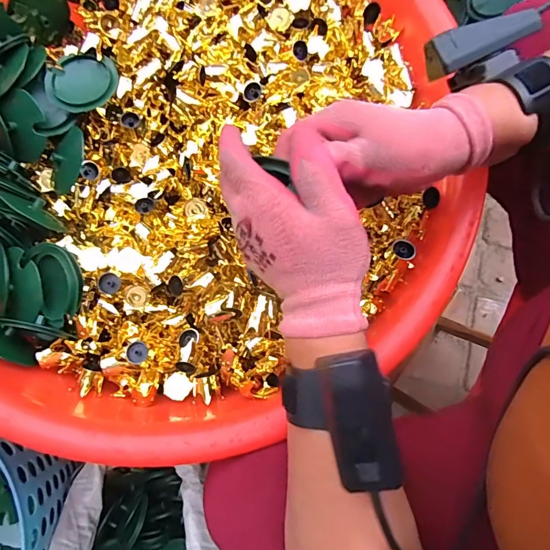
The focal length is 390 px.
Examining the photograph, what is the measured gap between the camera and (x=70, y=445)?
0.971ft

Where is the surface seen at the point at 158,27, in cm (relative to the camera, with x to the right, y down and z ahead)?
(-12.8, -27.0, 42.1)

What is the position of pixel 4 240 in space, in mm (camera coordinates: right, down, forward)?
(-261, -33, 362)

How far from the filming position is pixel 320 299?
0.817 feet

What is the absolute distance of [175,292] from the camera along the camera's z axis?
0.36m

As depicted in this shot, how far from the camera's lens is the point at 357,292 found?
0.25 m

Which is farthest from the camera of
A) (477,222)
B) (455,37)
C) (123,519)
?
(123,519)

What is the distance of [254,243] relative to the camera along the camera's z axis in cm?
26.7

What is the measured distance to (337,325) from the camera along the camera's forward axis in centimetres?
24.5

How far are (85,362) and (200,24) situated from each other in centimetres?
38.8

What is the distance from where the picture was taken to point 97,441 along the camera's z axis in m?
0.30

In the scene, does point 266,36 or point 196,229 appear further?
point 266,36

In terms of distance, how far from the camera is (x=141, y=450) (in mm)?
300

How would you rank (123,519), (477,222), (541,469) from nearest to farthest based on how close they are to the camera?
(541,469) → (477,222) → (123,519)

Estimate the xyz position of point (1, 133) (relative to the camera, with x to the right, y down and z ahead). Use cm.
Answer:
(-30.1, -15.6, 41.3)

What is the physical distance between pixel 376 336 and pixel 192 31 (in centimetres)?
39.1

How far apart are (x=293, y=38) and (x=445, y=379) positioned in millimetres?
664

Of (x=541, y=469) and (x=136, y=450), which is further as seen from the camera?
(x=136, y=450)

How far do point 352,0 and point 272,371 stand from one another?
1.329 ft

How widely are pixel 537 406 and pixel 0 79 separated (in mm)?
553

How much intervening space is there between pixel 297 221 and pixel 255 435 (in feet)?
0.56

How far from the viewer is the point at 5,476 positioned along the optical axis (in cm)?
43.3

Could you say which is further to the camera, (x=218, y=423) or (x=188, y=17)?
(x=188, y=17)
